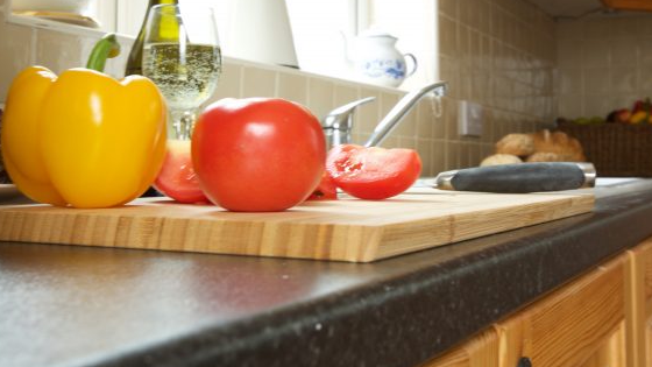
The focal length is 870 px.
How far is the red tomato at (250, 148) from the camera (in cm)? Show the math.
Endpoints: (191, 155), (326, 155)
True size ≈ 9.3 cm
Size in pixels = 326 - 191 = 135 px
Distance = focal length · true size / size in pixels = 870 · 9.3 / 135 = 59.9 cm
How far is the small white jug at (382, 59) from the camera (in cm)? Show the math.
Endpoints: (346, 59), (417, 59)
True size ≈ 14.6 cm
Size in pixels = 417 - 346 = 71 px
Distance = focal length · true size / size in pixels = 870 · 14.6 / 71 = 178.9 cm
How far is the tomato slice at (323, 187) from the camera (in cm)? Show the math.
Endpoints: (306, 198), (336, 198)
True size ≈ 2.8 cm
Size in pixels = 336 - 306 = 30 px
Distance = focal length · true size / size in pixels = 870 · 2.8 / 30 = 81.2 cm
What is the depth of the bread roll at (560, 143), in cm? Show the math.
Endpoints: (528, 159), (586, 159)
True size ≈ 13.5 cm
Size in pixels = 586 - 528 = 58 px
Distance = focal length · true size / size in pixels = 870 · 13.5 / 58 = 202.5 cm
